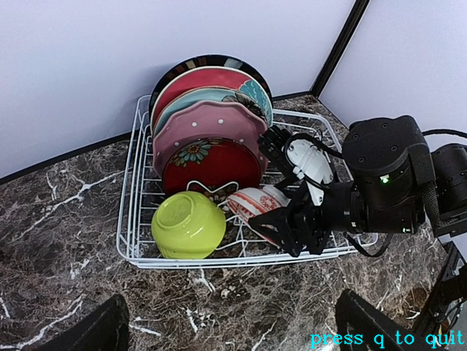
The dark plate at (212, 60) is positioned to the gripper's left.
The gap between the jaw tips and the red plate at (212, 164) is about 305mm.
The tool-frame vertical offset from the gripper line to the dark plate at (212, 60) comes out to 105mm up.
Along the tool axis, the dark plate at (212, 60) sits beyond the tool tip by 342mm.
